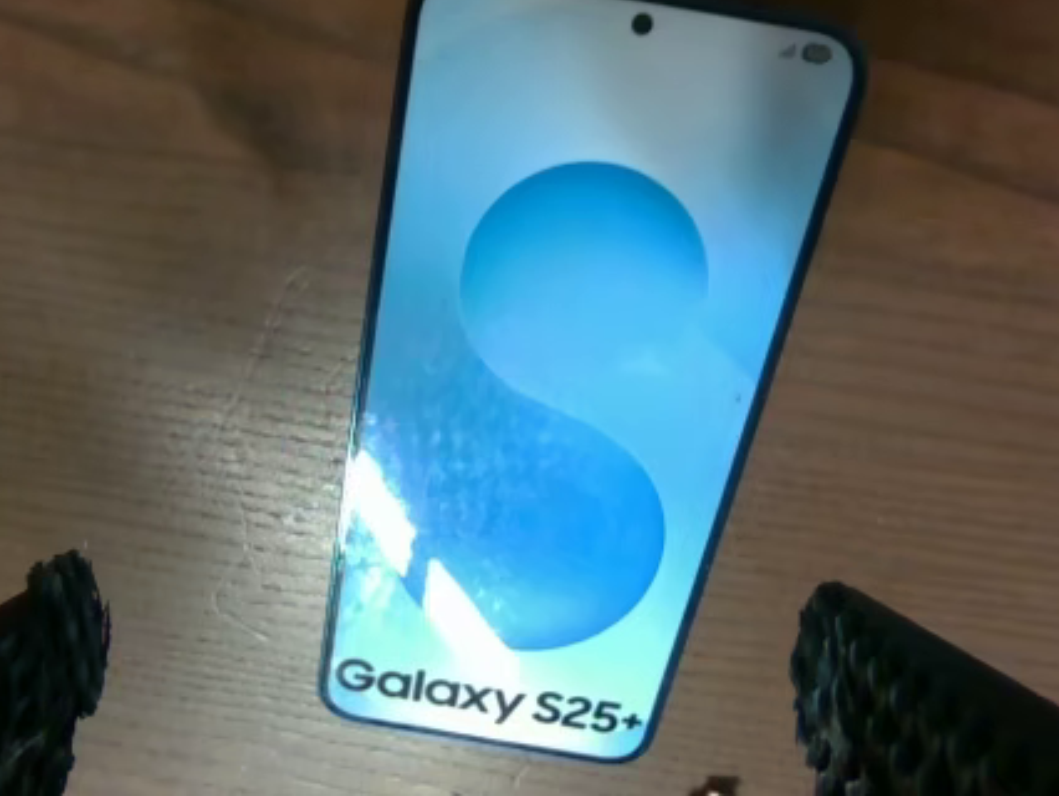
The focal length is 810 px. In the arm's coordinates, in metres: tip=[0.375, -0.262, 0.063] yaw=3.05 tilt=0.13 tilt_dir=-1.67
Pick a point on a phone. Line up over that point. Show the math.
Phone: at (602, 374)
Going straight down, the gripper lands at: (441, 426)
Error right in the image: about 0.029 m
Error up in the image: about 0.012 m
Image right, in the arm's axes = (cos(yaw), sin(yaw)) = (cos(3.05), sin(3.05)) = (-0.996, 0.091)
Image up, in the arm's axes = (-sin(yaw), cos(yaw)) = (-0.091, -0.996)
Move = error right * image right + error up * image up = 0.029 * (-0.996, 0.091) + 0.012 * (-0.091, -0.996) = (-0.030, -0.009) m
Target = tip + move = (0.375, -0.262) + (-0.030, -0.009) = (0.345, -0.271) m
Distance to move = sqrt((-0.030)^2 + (-0.009)^2) = 0.031 m
Lined up already (within 0.02 m)? 0.031 >= 0.02, so no
